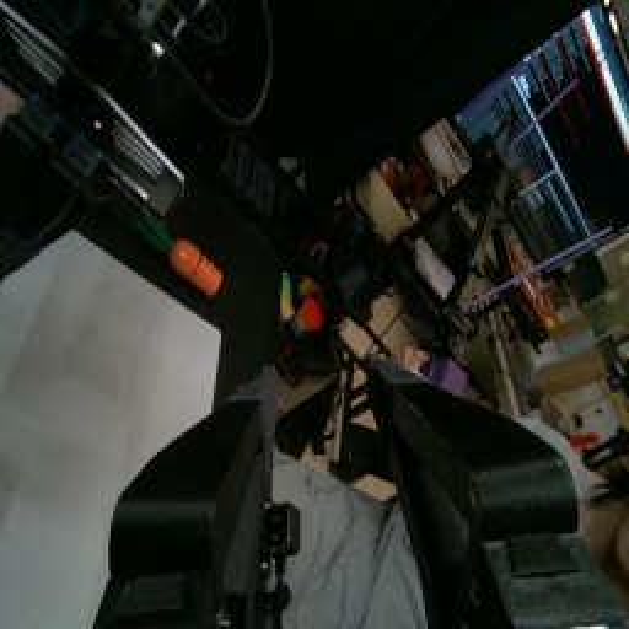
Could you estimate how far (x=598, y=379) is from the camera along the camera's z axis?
7.723 ft

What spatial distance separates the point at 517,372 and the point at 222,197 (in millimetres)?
2386

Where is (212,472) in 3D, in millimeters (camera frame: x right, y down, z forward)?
(-20, 24, 80)

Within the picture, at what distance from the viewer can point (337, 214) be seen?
3.279 feet

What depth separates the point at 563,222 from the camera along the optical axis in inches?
55.66

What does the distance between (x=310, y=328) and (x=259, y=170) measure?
35.0 cm

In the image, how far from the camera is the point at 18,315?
0.38 metres

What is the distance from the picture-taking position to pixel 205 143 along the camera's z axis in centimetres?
69.8

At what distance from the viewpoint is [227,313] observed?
0.61 m

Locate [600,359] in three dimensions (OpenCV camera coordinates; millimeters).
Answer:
(1813, 194, 2343)

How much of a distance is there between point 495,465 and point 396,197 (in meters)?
1.51

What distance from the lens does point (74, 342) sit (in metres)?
0.42

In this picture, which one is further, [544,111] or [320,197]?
[544,111]

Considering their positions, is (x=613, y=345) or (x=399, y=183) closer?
(x=399, y=183)

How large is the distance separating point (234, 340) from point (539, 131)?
44.79 inches

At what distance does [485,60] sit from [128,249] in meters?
0.66

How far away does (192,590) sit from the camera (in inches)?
2.70

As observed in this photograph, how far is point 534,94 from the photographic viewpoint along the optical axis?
3.788 feet

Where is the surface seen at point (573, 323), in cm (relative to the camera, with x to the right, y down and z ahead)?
(166.6, 2.3, 237.2)

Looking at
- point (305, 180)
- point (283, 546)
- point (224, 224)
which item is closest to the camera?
point (283, 546)

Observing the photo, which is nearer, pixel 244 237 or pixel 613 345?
pixel 244 237

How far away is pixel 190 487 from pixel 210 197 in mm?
638

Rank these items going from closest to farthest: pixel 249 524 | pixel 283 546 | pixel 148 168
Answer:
pixel 249 524, pixel 148 168, pixel 283 546
